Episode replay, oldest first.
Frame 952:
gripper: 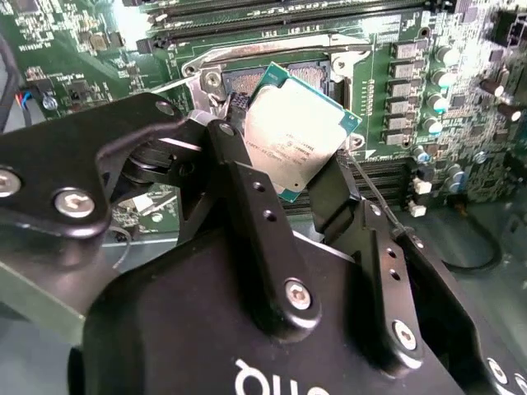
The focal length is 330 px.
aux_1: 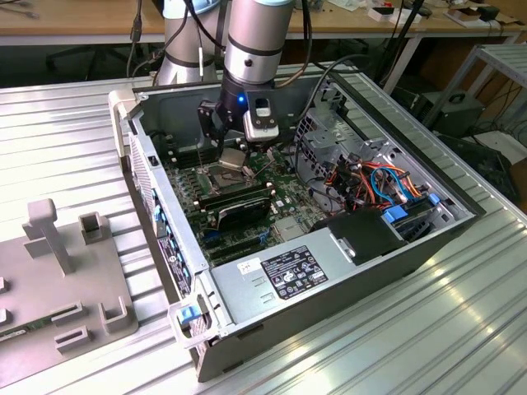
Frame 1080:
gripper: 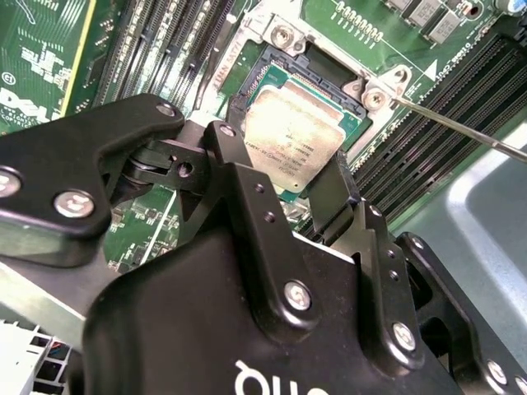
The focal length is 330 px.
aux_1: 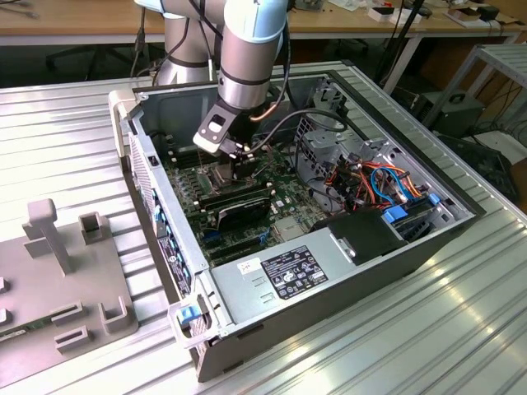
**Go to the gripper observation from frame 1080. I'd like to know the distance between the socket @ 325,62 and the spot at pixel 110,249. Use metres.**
0.163 m.

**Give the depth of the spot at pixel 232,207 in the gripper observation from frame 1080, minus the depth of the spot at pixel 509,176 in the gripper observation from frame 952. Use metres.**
-0.135 m.

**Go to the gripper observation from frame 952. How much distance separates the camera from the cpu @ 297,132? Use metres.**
0.145 m.

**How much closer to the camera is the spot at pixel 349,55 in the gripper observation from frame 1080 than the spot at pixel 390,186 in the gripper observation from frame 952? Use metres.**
0.097 m.

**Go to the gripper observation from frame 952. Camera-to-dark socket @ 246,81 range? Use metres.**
0.183 m.

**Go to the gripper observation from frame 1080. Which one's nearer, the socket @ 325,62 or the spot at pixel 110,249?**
The socket @ 325,62.

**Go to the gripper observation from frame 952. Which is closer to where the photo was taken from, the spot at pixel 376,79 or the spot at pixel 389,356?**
The spot at pixel 389,356.

